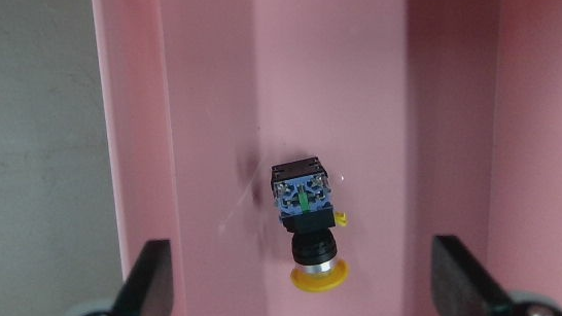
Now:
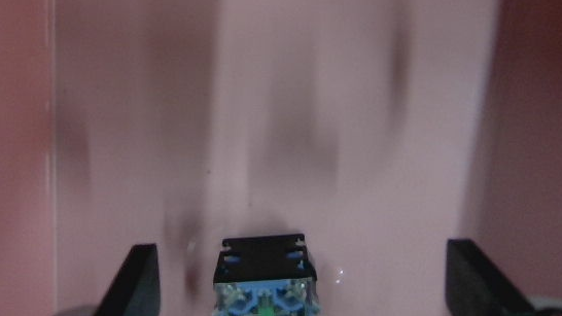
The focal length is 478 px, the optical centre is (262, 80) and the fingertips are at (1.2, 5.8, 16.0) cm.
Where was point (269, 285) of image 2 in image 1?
[302, 179]
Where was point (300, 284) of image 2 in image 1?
[318, 177]
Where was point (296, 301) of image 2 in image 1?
[318, 187]
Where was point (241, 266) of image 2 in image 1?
[285, 173]
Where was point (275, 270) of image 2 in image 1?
[304, 172]
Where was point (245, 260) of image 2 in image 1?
[287, 171]
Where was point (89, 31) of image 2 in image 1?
[184, 57]
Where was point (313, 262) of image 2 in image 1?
[324, 168]
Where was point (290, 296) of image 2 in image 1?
[314, 185]
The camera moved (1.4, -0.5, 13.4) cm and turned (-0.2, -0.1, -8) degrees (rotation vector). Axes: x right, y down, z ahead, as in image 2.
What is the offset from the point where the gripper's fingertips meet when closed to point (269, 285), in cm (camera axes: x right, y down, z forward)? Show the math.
Match in image 1: (302, 179)
Lens distortion: small
With the camera's turn undone = (302, 179) rotated by (0.2, 0.1, 8) degrees = (289, 182)
Shift in y = 182 − 285 = -103 px
Pixels from centre = 182 − 80 = 102 px
Depth = (focal length × move down − pixels from centre × move ahead) ÷ shift = (478 × (-0.5) − 102 × 13.4) ÷ (-103) = (-239 − 1366.8) ÷ (-103) = -1605.8 ÷ (-103) = 15.6 cm
Right of the camera = (x − centre x) × depth ÷ focal length = (269 − 262) × 15.6 ÷ 478 = 0.2 cm
Down from the camera = (y − centre y) × depth ÷ focal length = (285 − 80) × 15.6 ÷ 478 = 6.7 cm
Offset = (right, down, depth) − fingertips = (0.2, 6.7, 15.6) − (1.2, 5.8, 16.0) = (-1.0, 0.9, -0.4) cm
Between the fingers? yes
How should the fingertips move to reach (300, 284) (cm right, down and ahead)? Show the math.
Match in image 1: (318, 177)
Lens distortion: small
With the camera's turn undone = (318, 177) rotated by (0.2, 0.1, 8) degrees = (305, 182)
Shift in y = 182 − 284 = -102 px
Pixels from centre = 182 − 80 = 102 px
Depth = (focal length × move down − pixels from centre × move ahead) ÷ shift = (478 × (-0.5) − 102 × 13.4) ÷ (-102) = (-239 − 1366.8) ÷ (-102) = -1605.8 ÷ (-102) = 15.7 cm
Right of the camera = (x − centre x) × depth ÷ focal length = (300 − 262) × 15.7 ÷ 478 = 1.2 cm
Down from the camera = (y − centre y) × depth ÷ focal length = (284 − 80) × 15.7 ÷ 478 = 6.7 cm
Offset = (right, down, depth) − fingertips = (1.2, 6.7, 15.7) − (1.2, 5.8, 16.0) = (0.0, 0.9, -0.3) cm
Between the fingers? yes
